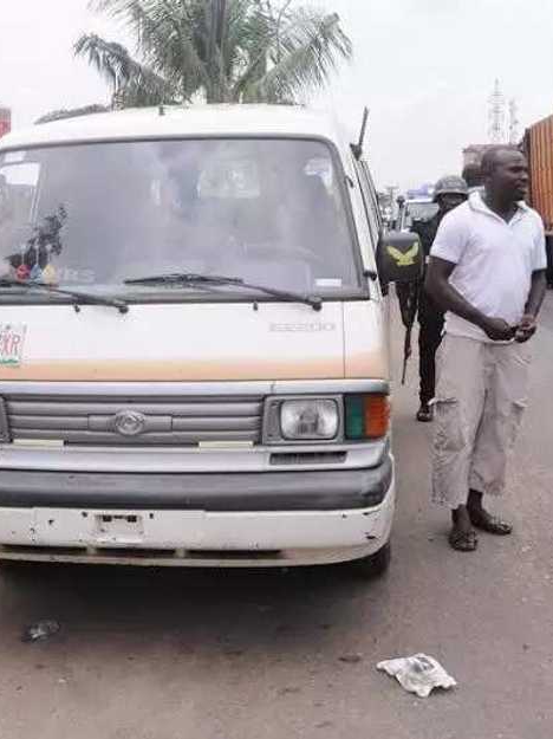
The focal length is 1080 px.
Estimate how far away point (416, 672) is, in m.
3.699
